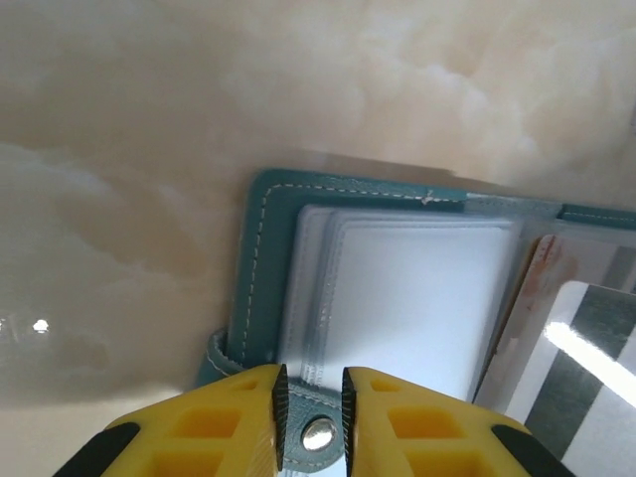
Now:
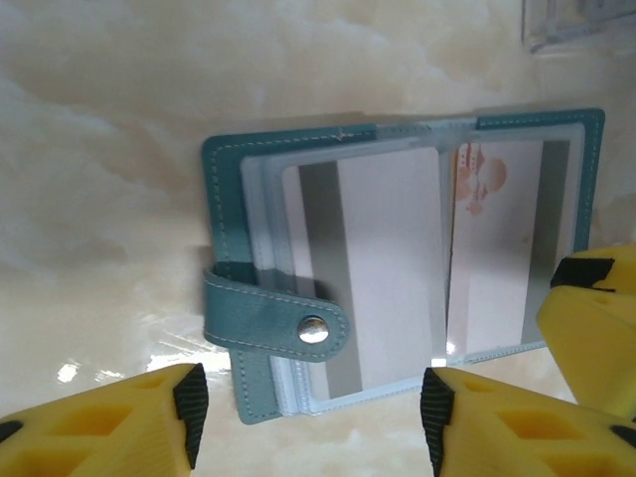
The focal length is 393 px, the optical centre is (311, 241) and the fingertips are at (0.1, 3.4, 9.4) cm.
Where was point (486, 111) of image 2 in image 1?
[574, 200]
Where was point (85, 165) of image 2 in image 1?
[58, 238]
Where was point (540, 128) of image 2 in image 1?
[619, 230]
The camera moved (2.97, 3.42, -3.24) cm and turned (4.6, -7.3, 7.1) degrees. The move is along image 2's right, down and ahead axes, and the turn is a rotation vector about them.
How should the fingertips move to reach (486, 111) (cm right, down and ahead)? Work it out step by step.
Match in image 1: (574, 200)
Lens distortion: small
Without the rotation = (574, 200) rotated by (-4.6, 7.3, -7.1) degrees = (645, 191)
Shift in x = 645 − 486 = 159 px
Pixels from centre = 645 − 311 = 334 px
Depth = (focal length × move right − pixels from centre × move ahead) / shift = (393 × 2.97 − 334 × (-3.24)) / 159 = (1167.21 − (-1082.16)) / 159 = 2249.37 / 159 = 14.1 cm
Right of the camera = (x − centre x) × depth / focal length = (486 − 311) × 14.1 / 393 = 6.3 cm
Down from the camera = (y − centre y) × depth / focal length = (111 − 241) × 14.1 / 393 = -4.7 cm
From the fingertips = (right, down, depth) − fingertips = (6.3, -4.7, 14.1) − (0.1, 3.4, 9.4) = (6.2, -8.1, 4.7) cm
Between the fingers? no
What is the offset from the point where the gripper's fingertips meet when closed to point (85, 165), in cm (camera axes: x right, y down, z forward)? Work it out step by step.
Match in image 1: (58, 238)
Lens distortion: small
Without the rotation = (58, 238) rotated by (-4.6, 7.3, -7.1) degrees = (126, 295)
Shift in y = 295 − 165 = 130 px
Pixels from centre = 295 − 241 = 54 px
Depth = (focal length × move down − pixels from centre × move ahead) / shift = (393 × 3.42 − 54 × (-3.24)) / 130 = (1344.06 − (-174.96)) / 130 = 1519.02 / 130 = 11.7 cm
Right of the camera = (x − centre x) × depth / focal length = (85 − 311) × 11.7 / 393 = -6.7 cm
Down from the camera = (y − centre y) × depth / focal length = (165 − 241) × 11.7 / 393 = -2.3 cm
From the fingertips = (right, down, depth) − fingertips = (-6.7, -2.3, 11.7) − (0.1, 3.4, 9.4) = (-6.8, -5.7, 2.3) cm
Between the fingers? no
